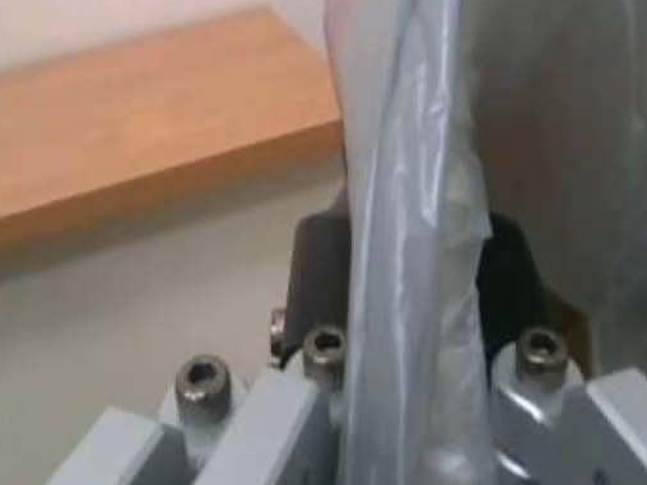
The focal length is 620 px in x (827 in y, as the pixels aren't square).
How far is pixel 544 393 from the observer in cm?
9.7

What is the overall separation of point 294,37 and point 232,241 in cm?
18.8

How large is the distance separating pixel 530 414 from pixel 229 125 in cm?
26.8

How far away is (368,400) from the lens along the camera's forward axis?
3.87 inches

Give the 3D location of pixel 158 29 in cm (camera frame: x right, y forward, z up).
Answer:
(-16.1, 61.1, 15.7)

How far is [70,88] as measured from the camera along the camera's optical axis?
1.594ft

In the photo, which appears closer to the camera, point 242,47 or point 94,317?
point 94,317

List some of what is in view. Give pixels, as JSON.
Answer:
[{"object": "bag", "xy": [552, 59]}]

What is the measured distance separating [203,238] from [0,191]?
4.08 inches

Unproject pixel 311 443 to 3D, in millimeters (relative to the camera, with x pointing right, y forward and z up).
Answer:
(-2, 89, -21)

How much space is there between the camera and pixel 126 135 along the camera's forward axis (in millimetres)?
362

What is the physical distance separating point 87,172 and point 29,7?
32.7 cm

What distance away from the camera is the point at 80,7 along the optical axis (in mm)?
589

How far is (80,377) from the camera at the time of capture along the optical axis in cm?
34.8

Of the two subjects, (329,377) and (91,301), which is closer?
(329,377)

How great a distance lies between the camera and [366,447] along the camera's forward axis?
9.7 centimetres

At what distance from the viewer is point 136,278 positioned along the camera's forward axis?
1.112 feet
